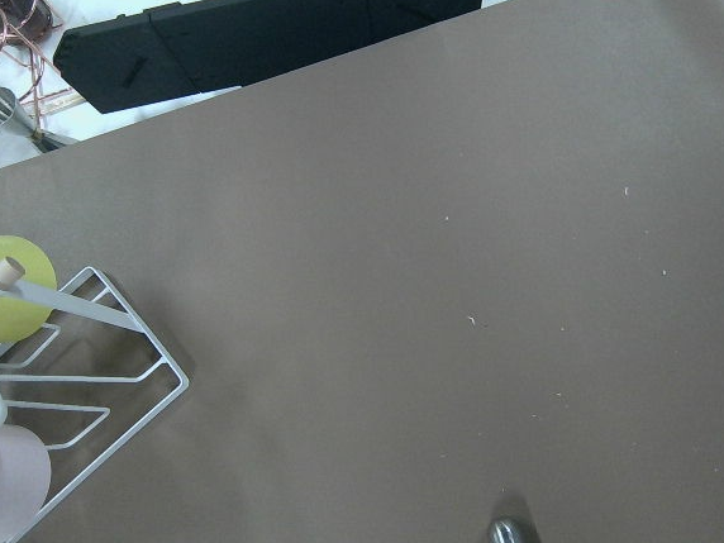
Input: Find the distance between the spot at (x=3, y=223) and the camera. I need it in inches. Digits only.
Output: 20.7
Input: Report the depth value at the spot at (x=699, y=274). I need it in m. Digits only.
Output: 0.452
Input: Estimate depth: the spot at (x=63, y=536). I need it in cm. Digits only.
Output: 45.8
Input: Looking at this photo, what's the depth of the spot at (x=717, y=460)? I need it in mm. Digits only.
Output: 420
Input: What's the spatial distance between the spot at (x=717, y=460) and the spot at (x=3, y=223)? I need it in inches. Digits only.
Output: 24.0
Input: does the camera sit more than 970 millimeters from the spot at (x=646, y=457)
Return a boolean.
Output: False
